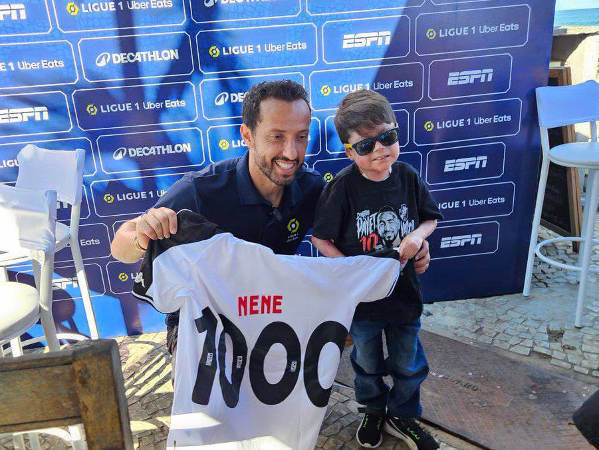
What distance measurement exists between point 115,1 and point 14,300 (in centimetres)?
195

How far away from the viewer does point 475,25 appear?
330 cm

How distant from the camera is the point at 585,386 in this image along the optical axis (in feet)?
9.28

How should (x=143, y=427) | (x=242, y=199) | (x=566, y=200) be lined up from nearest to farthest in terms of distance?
(x=242, y=199)
(x=143, y=427)
(x=566, y=200)

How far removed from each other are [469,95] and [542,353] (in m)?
1.75

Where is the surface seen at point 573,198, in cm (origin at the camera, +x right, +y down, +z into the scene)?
(233, -23, 429)

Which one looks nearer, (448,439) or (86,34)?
(448,439)

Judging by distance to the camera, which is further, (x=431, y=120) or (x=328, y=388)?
(x=431, y=120)

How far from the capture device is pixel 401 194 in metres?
2.11

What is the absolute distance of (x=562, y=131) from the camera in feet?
13.8

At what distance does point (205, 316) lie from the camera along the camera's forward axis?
1.60m

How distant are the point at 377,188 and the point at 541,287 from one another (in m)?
2.52

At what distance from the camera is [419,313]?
2.17 m

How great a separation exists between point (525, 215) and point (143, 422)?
3.01 m

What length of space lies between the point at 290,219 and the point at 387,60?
5.28ft

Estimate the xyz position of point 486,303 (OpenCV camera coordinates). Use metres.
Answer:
(1.42, 0.60, 3.80)

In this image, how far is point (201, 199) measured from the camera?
2174mm

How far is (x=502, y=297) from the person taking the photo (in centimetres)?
388

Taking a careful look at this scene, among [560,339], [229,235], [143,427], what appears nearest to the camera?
[229,235]

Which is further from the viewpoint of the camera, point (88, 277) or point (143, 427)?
point (88, 277)

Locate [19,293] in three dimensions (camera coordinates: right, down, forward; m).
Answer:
(-1.15, 0.28, 1.97)

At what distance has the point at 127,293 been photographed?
3495 mm

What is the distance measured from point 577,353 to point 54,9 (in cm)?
383
